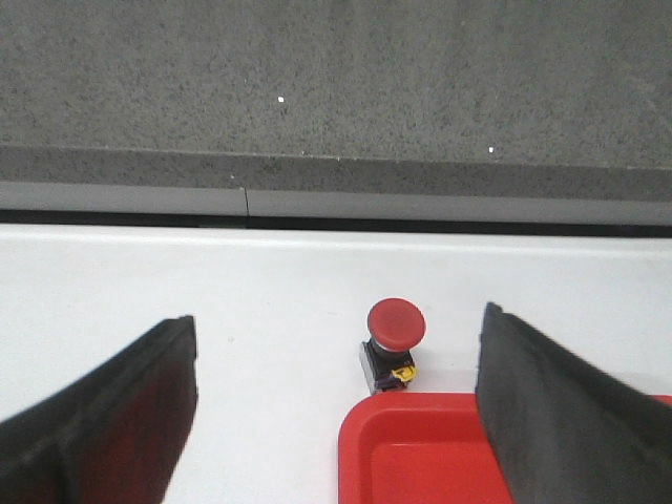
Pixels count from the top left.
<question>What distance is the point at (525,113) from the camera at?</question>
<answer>469 mm</answer>
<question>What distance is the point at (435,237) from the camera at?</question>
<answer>493 mm</answer>
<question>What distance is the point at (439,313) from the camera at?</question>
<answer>437 mm</answer>
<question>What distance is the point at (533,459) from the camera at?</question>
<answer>89 mm</answer>
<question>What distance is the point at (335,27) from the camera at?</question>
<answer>564 mm</answer>
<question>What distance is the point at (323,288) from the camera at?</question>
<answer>448 mm</answer>
